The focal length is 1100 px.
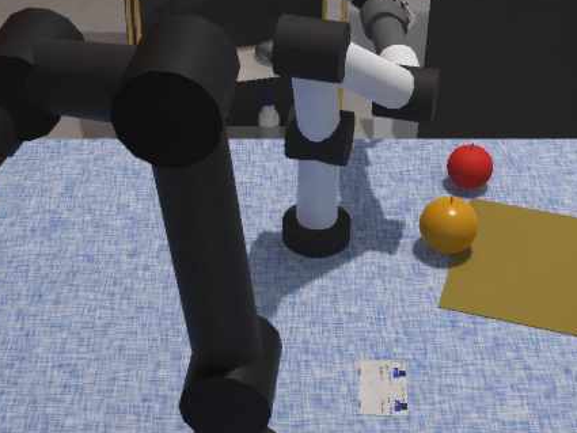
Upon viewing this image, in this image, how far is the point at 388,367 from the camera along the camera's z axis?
4.153ft

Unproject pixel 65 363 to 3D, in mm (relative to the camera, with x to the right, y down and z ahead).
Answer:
(-257, 169, 1265)

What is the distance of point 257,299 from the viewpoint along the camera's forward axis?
1361mm

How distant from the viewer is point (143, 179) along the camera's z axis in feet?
5.147

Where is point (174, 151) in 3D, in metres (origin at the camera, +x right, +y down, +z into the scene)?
(-0.087, -0.050, 0.841)

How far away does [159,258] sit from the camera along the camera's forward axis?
142.4 centimetres

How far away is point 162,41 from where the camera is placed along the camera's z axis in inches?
33.08

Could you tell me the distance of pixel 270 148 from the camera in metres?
1.640

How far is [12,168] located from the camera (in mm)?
1586

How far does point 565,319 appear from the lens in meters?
1.336

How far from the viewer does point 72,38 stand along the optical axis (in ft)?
3.271

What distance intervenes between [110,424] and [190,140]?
1.541 feet

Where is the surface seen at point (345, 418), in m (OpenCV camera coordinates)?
(0.062, 0.222, 1.201)
